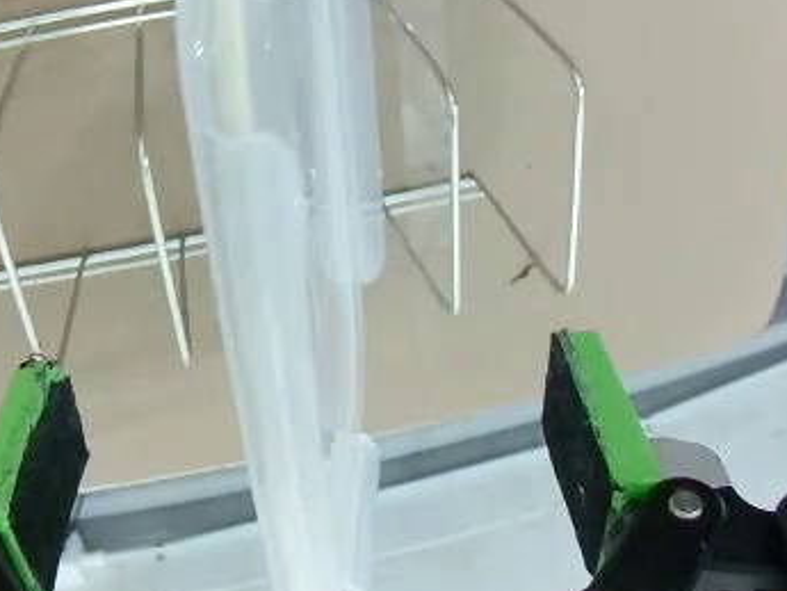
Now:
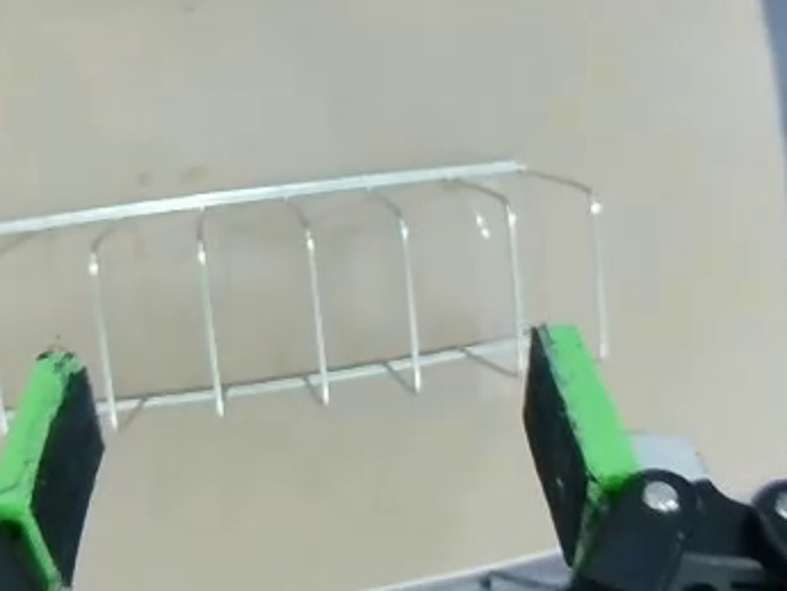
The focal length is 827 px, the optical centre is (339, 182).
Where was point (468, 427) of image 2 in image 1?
[395, 288]
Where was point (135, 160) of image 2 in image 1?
out of view
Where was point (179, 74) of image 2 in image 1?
out of view
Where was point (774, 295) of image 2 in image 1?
[784, 129]
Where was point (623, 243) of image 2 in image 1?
[605, 62]
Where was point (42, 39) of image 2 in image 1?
out of view
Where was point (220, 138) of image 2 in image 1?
out of view
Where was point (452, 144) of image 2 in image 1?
out of view
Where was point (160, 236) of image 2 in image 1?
out of view
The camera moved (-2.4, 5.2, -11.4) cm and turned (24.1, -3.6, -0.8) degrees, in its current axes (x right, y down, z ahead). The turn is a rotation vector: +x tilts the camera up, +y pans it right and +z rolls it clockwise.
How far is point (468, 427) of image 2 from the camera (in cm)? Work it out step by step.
In image 1: (395, 288)
Lens distortion: too large to triangulate
Depth ≈ 39.6 cm
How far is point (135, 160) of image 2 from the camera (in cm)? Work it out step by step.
In image 1: out of view, so can't triangulate
Depth ≈ 38.6 cm
